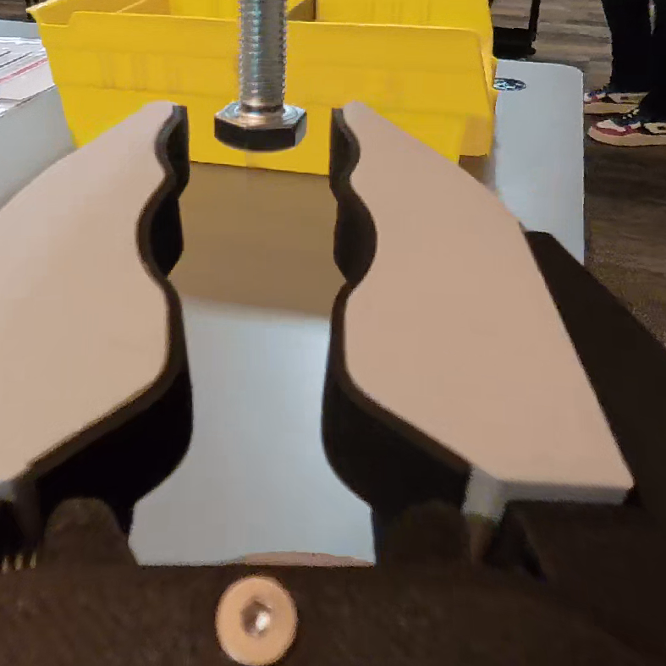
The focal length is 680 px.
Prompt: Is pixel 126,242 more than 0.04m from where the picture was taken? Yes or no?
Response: yes

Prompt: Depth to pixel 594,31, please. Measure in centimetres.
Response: 324.5cm

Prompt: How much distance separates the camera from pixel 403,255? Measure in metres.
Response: 0.090m

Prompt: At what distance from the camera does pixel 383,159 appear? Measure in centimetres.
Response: 10.5cm

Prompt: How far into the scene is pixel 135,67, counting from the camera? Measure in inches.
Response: 15.5in

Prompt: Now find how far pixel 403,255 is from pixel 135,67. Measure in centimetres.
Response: 36.9cm

